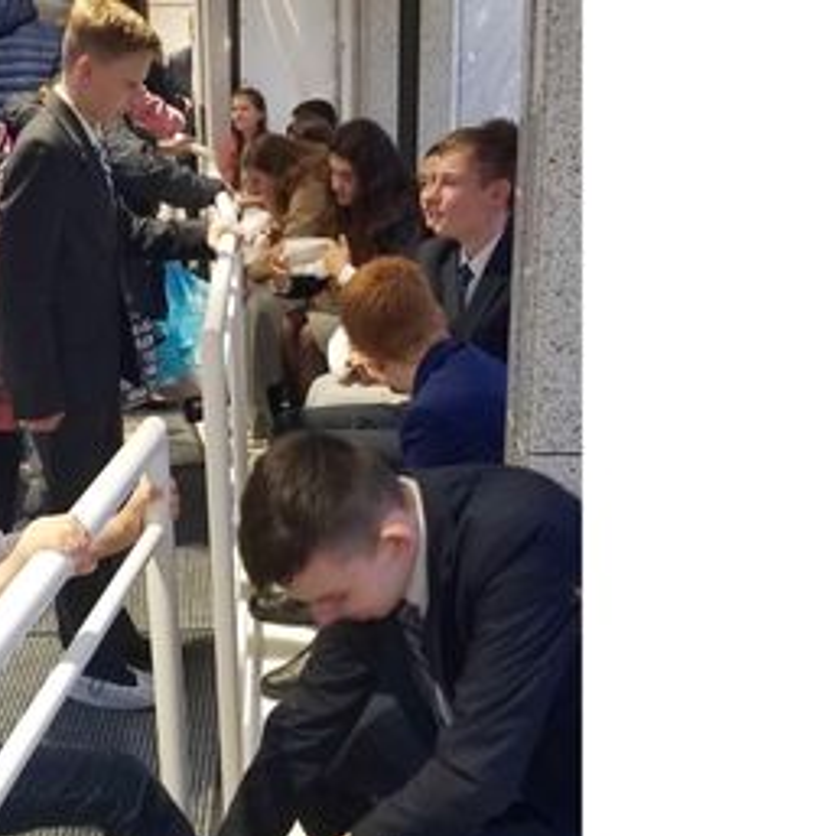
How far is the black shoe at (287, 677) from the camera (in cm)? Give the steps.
Edge pixels: (261, 694), (310, 654)
True span across the line of sight ≈ 12.4 cm
Span in the image = √((310 − 261)² + (694 − 654)²) = 63 px
Focal length ≈ 1560 px
Distance = focal length × true span / span in the image = 1560 × 12.4 / 63 = 307.0 cm
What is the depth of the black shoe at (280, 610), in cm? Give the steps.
Edge pixels: (248, 605), (309, 613)
True span across the line of sight ≈ 12.3 cm
Span in the image = √((309 − 248)² + (613 − 605)²) = 62 px
Distance = focal length × true span / span in the image = 1560 × 12.3 / 62 = 309.5 cm
